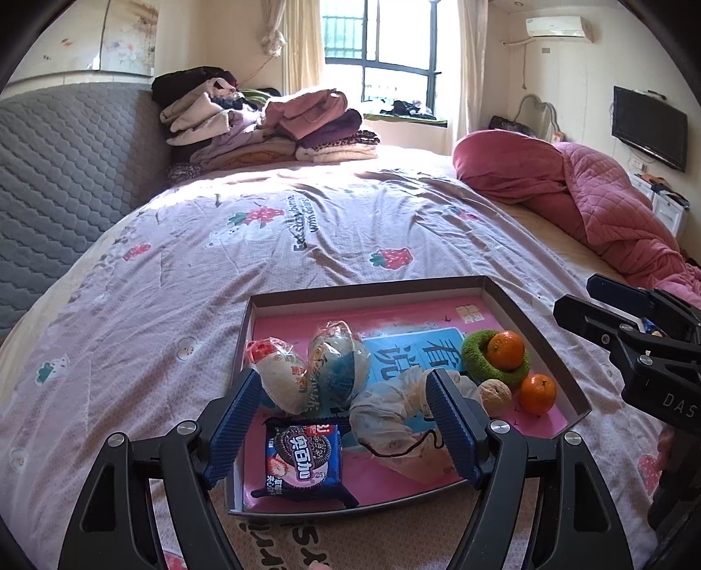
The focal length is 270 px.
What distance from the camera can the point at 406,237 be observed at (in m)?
0.458

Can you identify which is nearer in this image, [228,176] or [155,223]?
[155,223]

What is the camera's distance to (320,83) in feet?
6.118

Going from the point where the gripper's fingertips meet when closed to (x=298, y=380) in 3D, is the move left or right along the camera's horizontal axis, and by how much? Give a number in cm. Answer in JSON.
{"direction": "left", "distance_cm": 3.5}

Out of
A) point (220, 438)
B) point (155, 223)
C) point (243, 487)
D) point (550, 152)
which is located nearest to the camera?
point (220, 438)

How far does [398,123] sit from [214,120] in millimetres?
2125

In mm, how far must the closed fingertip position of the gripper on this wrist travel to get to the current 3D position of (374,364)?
123

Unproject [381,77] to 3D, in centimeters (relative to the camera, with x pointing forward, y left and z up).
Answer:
(245.1, -42.7, 272.9)

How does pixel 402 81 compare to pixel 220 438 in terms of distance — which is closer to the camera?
pixel 220 438

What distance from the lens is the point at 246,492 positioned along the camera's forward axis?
0.143 m

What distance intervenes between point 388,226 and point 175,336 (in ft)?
1.316

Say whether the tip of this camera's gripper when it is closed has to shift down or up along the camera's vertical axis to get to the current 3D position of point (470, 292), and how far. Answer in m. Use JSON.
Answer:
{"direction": "up", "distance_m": 0.046}

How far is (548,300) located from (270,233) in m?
0.476

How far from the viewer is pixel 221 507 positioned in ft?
0.453

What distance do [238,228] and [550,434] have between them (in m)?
0.554

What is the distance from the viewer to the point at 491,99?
211.2 cm

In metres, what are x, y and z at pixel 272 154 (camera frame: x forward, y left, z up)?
(1.007, 0.315, 0.624)

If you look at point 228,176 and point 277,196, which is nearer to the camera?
point 277,196

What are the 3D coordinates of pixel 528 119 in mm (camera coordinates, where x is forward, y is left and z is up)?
(2144, -2194, 2185)

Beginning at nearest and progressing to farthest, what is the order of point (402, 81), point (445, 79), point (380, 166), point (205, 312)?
point (205, 312)
point (380, 166)
point (445, 79)
point (402, 81)

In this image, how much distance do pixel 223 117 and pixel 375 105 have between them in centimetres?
220.5

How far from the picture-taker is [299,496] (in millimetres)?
132

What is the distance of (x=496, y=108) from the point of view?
2.184m

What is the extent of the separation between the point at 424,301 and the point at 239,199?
0.514 meters

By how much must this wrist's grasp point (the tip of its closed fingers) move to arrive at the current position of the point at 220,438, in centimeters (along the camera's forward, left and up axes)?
(-6.1, 3.9, -0.8)

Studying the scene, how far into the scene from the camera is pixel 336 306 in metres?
0.308

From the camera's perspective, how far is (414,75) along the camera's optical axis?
2.434 metres
